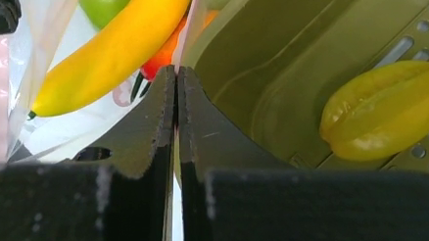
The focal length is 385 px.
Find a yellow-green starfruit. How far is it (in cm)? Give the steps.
Position in the image: (387, 109)
Edges: (368, 70), (407, 147)
Apparent size = √((407 - 368)² + (147 - 70)²) = 86 px
Actual size ≈ 6.1 cm
Depth = focal length · actual size / apparent size = 385 · 6.1 / 86 = 27.3 cm
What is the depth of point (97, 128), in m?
0.409
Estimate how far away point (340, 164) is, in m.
0.295
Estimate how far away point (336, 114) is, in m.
0.283
